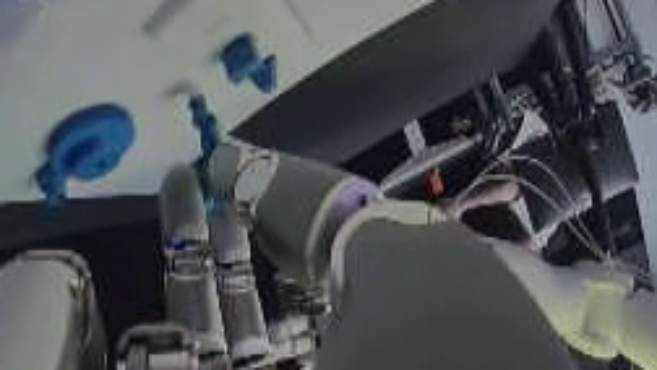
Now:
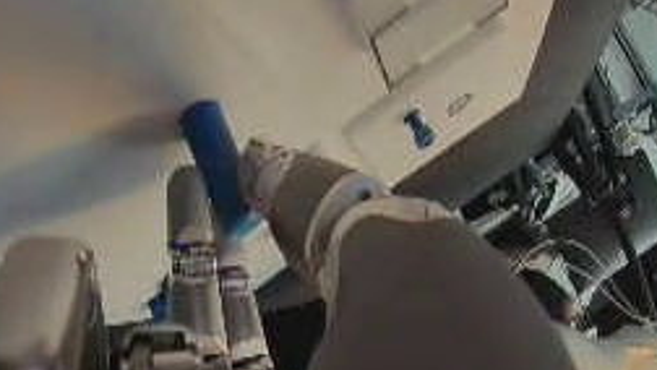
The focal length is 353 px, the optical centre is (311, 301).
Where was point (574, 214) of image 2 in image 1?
[540, 146]
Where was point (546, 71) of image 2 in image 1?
out of view
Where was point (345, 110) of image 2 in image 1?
out of view
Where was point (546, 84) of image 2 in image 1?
out of view
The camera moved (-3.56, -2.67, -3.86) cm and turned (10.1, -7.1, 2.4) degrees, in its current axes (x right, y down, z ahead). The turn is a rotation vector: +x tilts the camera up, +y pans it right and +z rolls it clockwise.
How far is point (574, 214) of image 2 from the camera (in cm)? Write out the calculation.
Match in image 1: (540, 146)
Lens distortion: too large to triangulate
Estimated depth ≈ 124.6 cm
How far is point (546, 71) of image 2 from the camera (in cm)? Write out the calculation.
Match in image 1: out of view, so can't triangulate
Estimated depth ≈ 27.1 cm
